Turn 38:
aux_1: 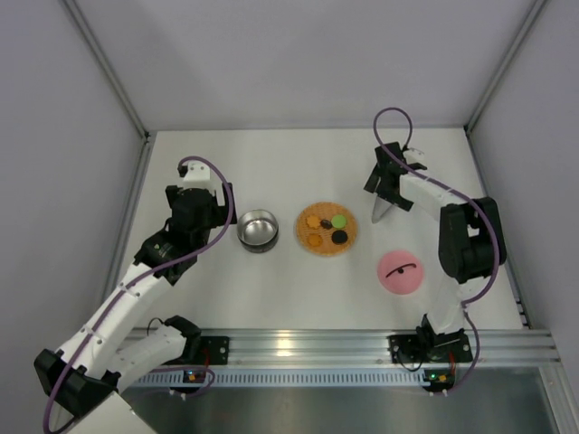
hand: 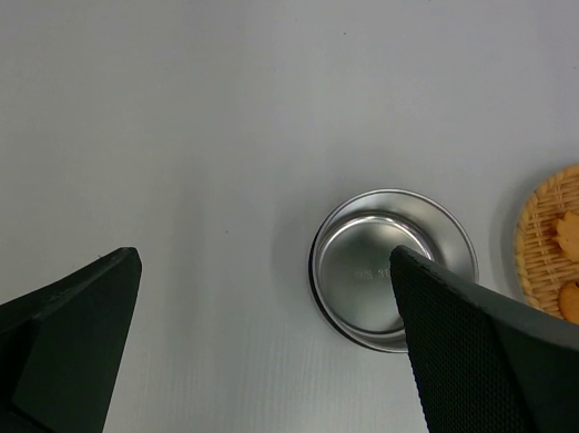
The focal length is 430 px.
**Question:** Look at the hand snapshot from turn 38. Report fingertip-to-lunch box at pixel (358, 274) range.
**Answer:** 9.3 inches.

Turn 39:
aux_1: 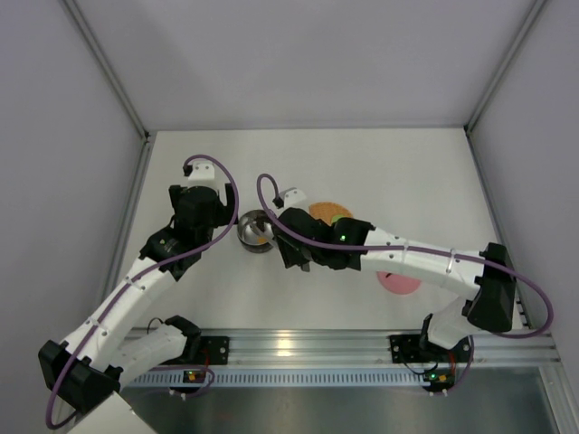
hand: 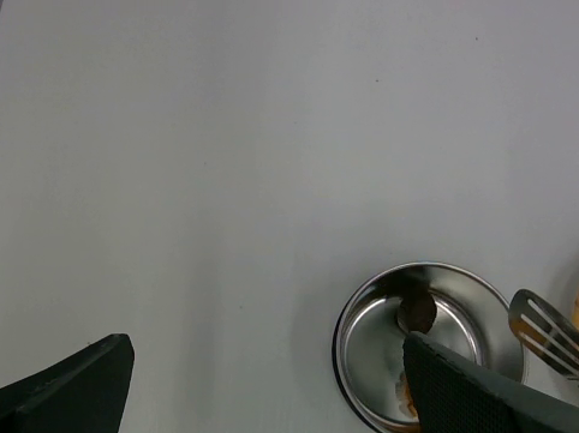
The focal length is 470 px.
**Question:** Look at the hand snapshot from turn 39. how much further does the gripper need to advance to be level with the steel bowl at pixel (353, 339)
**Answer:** 4.5 inches.

